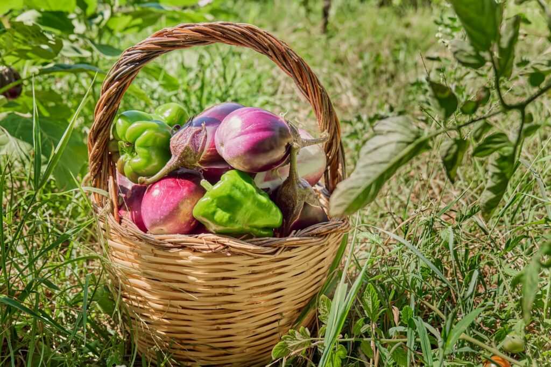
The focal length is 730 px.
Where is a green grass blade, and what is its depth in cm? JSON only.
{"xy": [63, 141], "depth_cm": 82.0}
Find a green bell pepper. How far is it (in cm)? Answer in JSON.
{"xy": [237, 207], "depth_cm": 80.4}
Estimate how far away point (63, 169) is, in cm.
99.6
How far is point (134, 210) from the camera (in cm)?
87.8
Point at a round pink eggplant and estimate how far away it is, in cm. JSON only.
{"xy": [197, 142], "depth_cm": 84.7}
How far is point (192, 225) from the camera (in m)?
0.84
